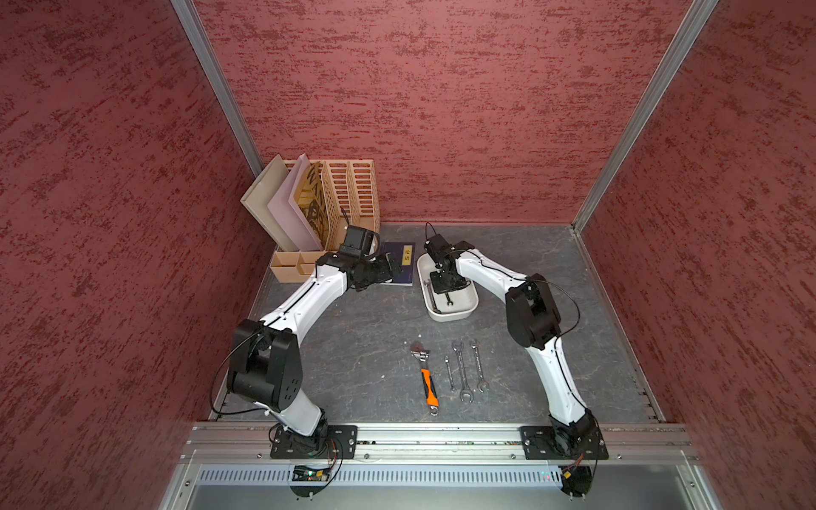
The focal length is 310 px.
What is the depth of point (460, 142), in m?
0.99
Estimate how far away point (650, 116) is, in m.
0.89
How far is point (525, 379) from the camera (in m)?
0.86
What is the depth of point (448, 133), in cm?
96.6
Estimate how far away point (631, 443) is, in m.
0.77
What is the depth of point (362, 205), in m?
1.20
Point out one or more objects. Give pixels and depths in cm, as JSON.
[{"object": "orange handled adjustable wrench", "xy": [418, 351], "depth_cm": 89.5}, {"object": "medium silver combination wrench", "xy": [483, 384], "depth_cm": 84.4}, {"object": "large silver combination wrench", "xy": [467, 395], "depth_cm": 82.4}, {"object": "small silver combination wrench", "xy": [453, 387], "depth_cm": 84.1}, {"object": "aluminium front rail", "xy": [635, 443], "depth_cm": 77.4}, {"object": "yellow patterned book", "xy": [312, 199], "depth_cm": 101.4}]
